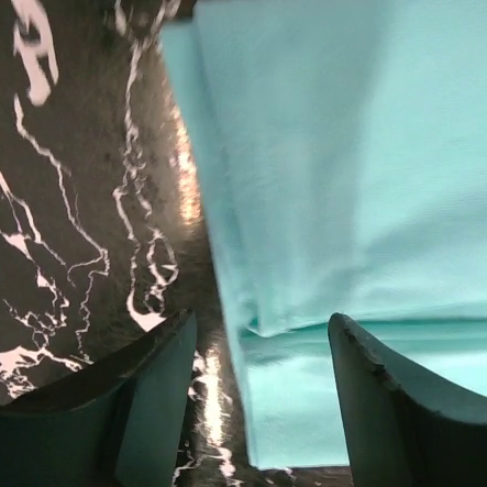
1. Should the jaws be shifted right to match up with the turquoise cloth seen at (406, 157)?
Yes.
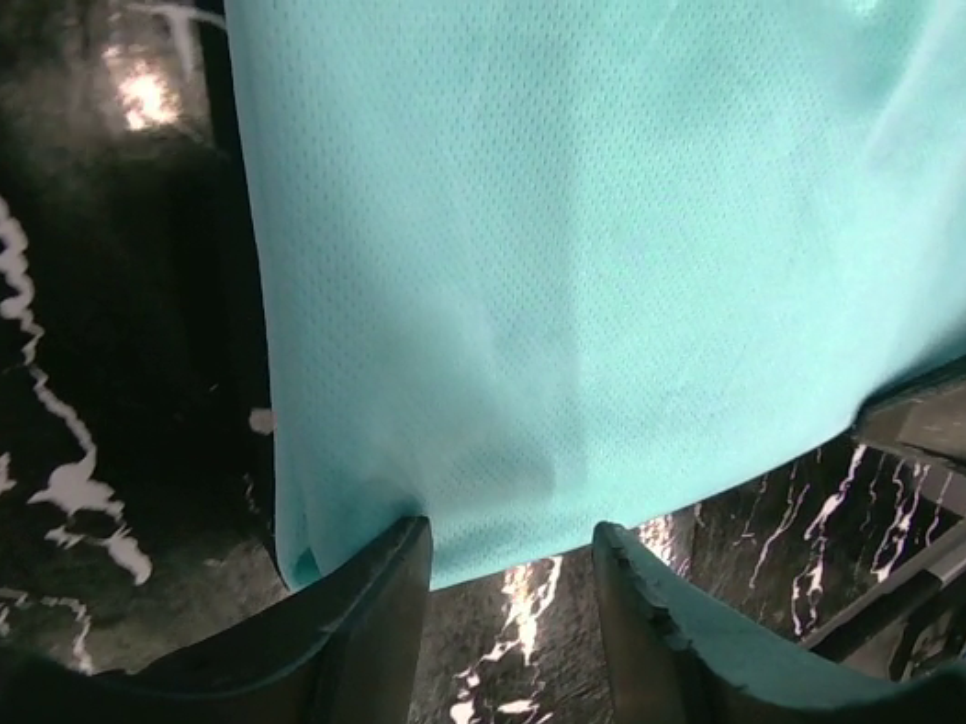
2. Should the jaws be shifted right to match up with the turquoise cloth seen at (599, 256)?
Yes.
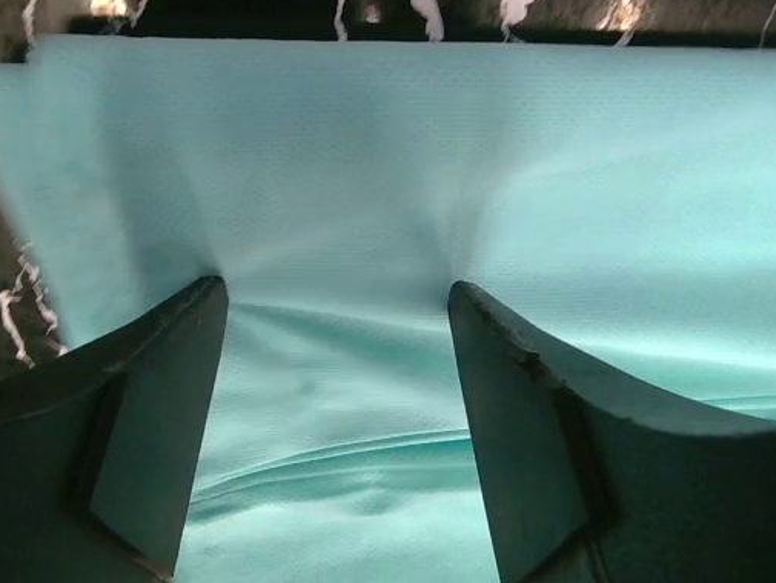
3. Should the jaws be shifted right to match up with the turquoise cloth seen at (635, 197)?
Yes.
